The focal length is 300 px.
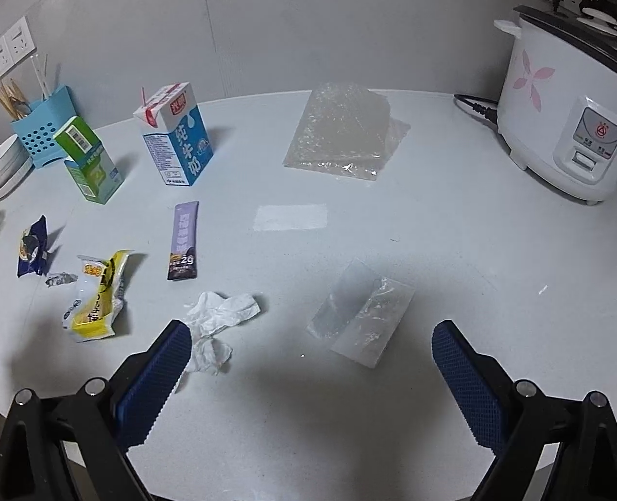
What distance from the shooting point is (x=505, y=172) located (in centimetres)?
31.4

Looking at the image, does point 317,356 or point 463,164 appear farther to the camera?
point 463,164

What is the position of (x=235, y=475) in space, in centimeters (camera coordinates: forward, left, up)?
(16.0, 5.1, -15.5)

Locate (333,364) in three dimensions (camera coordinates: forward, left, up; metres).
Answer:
(0.205, -0.017, -0.083)

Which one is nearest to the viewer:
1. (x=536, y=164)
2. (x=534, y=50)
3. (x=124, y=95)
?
(x=534, y=50)

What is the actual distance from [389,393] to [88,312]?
26.2 cm

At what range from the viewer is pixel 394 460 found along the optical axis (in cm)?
16.0

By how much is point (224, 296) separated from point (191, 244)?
0.217 ft

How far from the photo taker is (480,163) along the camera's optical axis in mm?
326

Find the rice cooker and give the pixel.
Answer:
[574, 110]

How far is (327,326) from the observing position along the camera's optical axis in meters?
0.223

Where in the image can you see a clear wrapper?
[363,317]

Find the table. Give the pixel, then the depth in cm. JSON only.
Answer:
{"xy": [477, 266], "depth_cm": 24.2}

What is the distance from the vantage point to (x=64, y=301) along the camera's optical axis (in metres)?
0.246

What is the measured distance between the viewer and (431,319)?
219 mm

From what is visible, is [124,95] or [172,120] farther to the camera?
[124,95]

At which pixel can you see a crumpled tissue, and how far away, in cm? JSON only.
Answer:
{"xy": [217, 321], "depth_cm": 21.3}

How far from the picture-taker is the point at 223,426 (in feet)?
0.594

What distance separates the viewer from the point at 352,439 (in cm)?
17.2

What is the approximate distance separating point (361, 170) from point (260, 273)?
16.3cm

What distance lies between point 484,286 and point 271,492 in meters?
0.235
